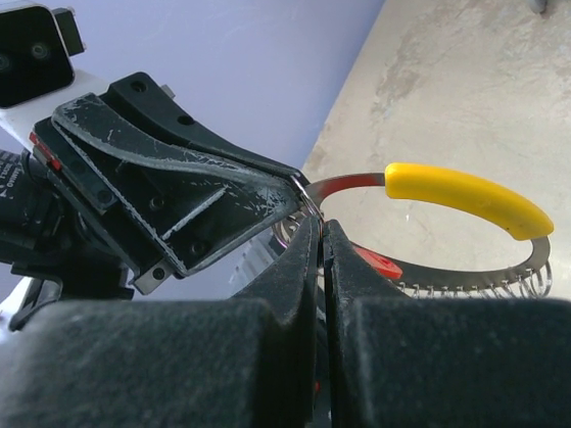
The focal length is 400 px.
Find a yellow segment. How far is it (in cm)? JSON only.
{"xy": [475, 195], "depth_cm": 15.0}
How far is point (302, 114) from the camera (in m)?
0.698
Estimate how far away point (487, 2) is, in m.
0.479
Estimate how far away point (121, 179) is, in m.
0.189
